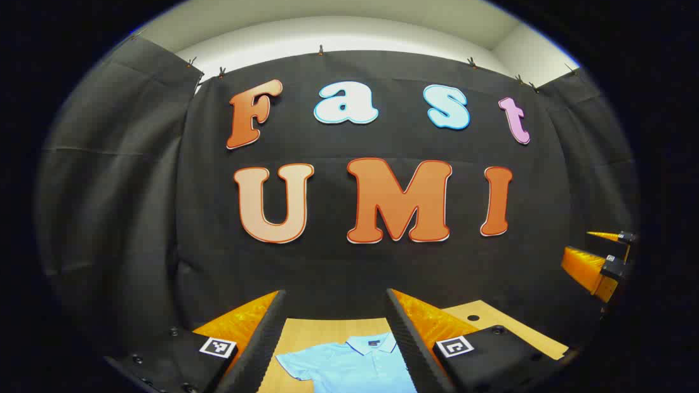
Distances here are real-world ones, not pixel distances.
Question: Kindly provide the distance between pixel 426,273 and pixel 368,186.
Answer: 431 millimeters

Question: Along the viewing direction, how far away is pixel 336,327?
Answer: 626 millimeters

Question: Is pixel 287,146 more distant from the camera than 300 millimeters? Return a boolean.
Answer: true

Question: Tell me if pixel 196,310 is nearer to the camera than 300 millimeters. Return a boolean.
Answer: false

